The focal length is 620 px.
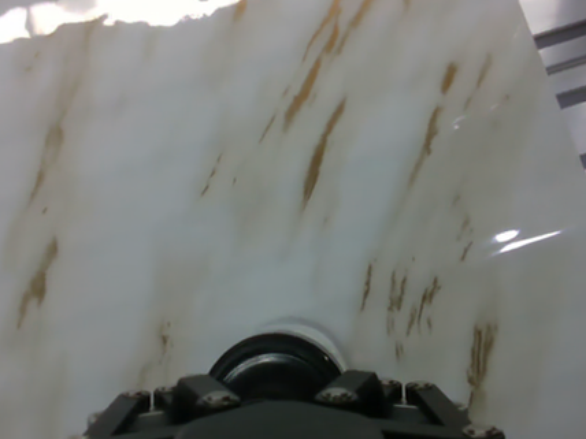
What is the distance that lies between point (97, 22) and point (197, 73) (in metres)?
0.070

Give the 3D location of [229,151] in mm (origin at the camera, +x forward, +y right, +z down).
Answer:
(379, -39, -42)

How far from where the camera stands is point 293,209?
376mm

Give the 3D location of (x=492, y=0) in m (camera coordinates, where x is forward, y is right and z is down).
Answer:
(0.389, 0.125, -0.138)

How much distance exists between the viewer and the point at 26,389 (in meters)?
0.364

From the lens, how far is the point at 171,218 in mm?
374

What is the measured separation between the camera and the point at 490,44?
1.269ft

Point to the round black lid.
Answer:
(274, 364)

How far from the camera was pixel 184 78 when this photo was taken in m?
0.382

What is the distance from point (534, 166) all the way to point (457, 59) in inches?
3.19

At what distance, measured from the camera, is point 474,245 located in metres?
0.375

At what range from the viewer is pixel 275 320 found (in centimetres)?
37.0

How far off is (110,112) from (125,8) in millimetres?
67

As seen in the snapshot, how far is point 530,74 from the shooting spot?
15.17 inches

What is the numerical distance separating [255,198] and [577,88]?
0.695 ft
